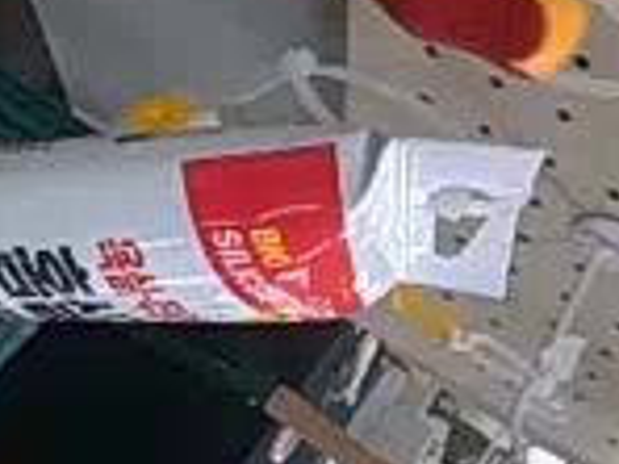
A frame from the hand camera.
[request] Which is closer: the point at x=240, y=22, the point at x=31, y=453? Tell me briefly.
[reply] That would be the point at x=240, y=22.
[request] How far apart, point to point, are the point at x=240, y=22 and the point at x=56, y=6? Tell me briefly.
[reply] It comes to 16.7 cm.
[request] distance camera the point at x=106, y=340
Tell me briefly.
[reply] About 188.7 cm.
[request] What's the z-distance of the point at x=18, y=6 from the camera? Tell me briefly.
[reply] I'd say 62.9 cm.
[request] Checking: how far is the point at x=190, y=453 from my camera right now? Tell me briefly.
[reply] Roughly 168.9 cm from the viewpoint.
